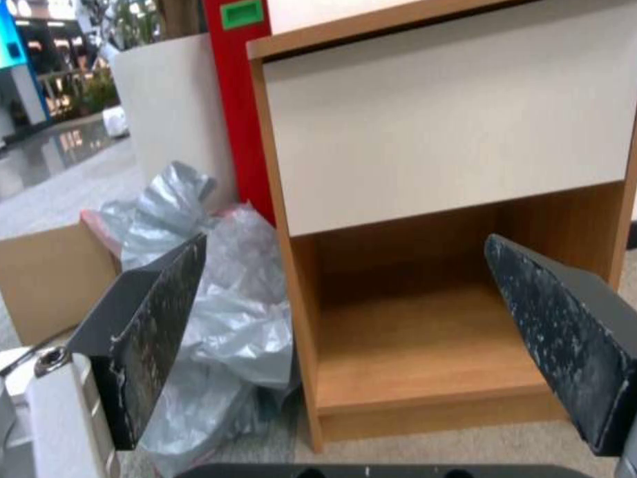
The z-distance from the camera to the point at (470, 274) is 25 in.
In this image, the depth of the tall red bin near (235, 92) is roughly 31 in.
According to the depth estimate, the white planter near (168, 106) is 34 in from the camera.
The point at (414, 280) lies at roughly 26 in from the camera.
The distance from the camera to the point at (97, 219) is 29 in.
